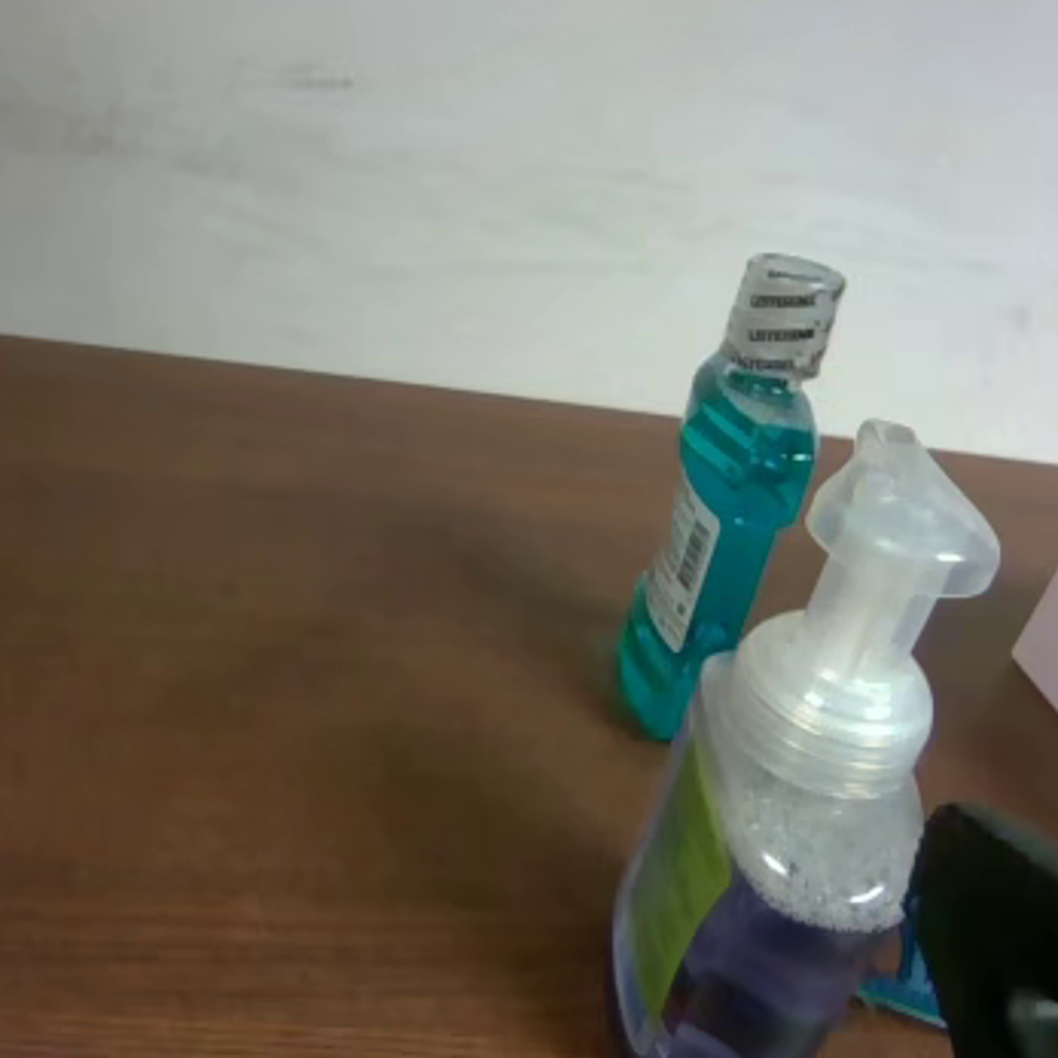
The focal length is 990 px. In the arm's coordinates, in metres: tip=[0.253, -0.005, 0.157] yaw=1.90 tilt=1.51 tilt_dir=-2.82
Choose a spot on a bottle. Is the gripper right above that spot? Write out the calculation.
Bottle: pixel (760, 904)
Spot straight below the gripper: below the image
Gap right in the image ≈ 0.073 m
Gap up in the image ≈ 0.063 m
Image right, in the arm's axes = (cos(yaw), sin(yaw)) = (cos(1.90), sin(1.90)) = (-0.323, 0.946)
Image up, in the arm's axes = (-sin(yaw), cos(yaw)) = (-0.946, -0.323)
Move = gap right × image right + gap up × image up = 0.073 × (-0.323, 0.946) + 0.063 × (-0.946, -0.323) = (-0.083, 0.049) m
New position = tip + move = (0.253, -0.005) + (-0.083, 0.049) = (0.170, 0.044) m
Distance to move = √((-0.083)² + 0.049²) = 0.096 m
Lined up (within 0.02 m)? 0.096 ≥ 0.02, so no
